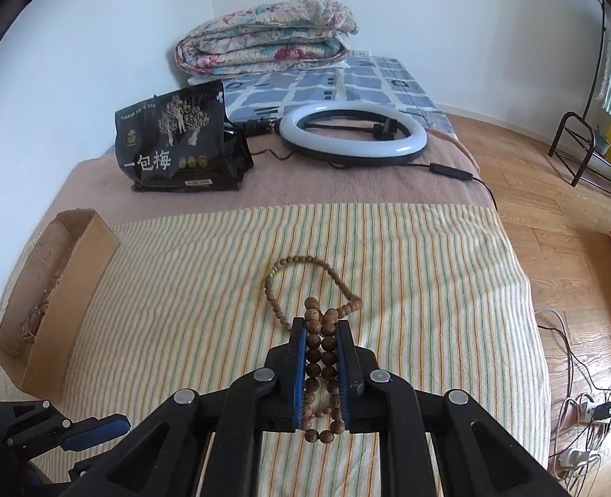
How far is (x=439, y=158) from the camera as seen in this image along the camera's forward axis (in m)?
0.359

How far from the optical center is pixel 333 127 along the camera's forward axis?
42.1cm

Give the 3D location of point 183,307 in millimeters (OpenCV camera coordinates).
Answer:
(-121, 57, 231)

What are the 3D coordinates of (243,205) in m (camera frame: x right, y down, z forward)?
(-0.080, -0.056, 0.323)

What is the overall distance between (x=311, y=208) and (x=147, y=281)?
0.211 m

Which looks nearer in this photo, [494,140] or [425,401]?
[425,401]

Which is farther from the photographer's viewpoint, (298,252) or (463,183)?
(463,183)

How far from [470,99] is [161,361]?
5.898ft

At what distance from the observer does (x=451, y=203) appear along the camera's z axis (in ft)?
0.959

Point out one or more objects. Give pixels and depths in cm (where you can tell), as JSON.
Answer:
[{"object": "metal rack", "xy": [582, 147]}, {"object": "ring light", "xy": [352, 134]}, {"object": "wooden bead necklace", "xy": [314, 370]}, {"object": "black snack bag", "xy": [176, 142], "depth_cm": 31.2}, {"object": "folded quilt", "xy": [269, 37]}]

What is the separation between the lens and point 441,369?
17.4cm

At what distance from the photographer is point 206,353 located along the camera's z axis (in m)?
0.202

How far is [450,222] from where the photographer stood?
26.7 centimetres

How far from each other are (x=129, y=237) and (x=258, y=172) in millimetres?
211

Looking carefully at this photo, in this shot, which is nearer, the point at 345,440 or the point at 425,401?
the point at 425,401

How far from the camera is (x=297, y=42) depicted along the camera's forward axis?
767 mm

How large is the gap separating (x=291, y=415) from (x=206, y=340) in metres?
0.175

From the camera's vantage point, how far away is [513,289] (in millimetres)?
204
